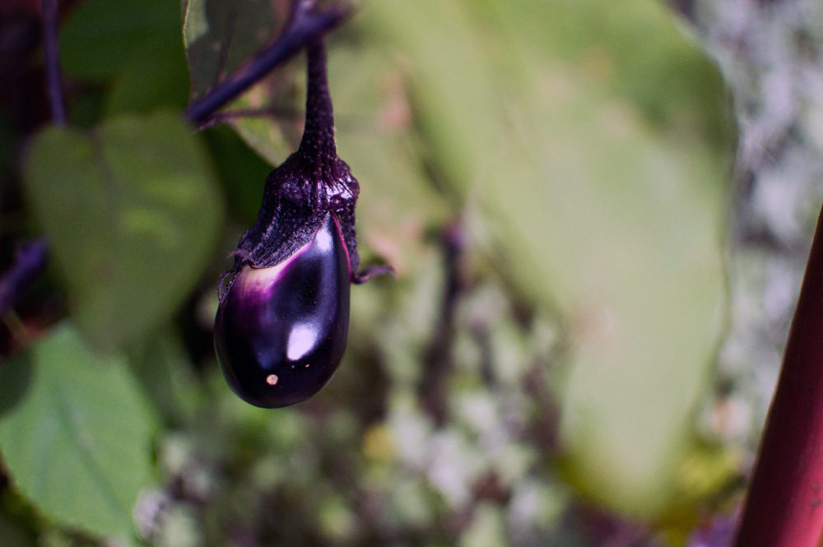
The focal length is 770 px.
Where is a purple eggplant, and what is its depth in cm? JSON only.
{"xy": [294, 270], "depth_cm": 22.9}
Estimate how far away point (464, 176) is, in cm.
22.0
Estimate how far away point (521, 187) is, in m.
0.213
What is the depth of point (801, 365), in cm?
26.6
